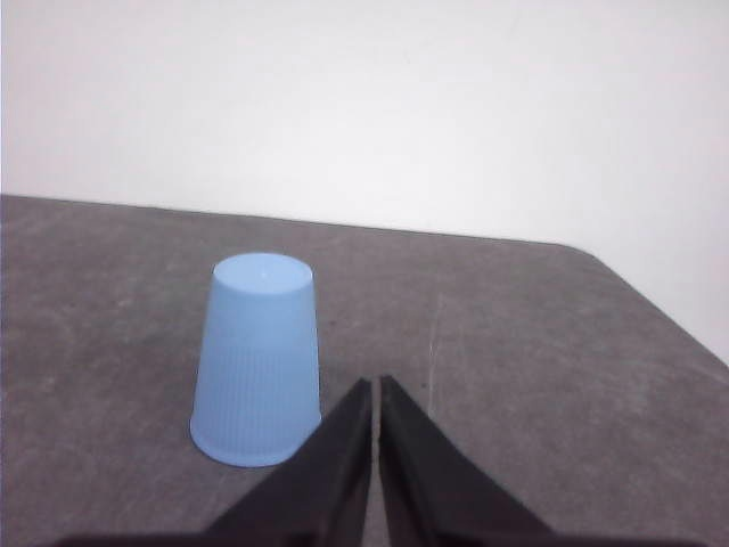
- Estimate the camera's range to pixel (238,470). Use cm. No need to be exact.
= 30
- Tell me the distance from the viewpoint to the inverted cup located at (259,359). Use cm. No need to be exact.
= 29
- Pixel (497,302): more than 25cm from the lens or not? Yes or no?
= yes
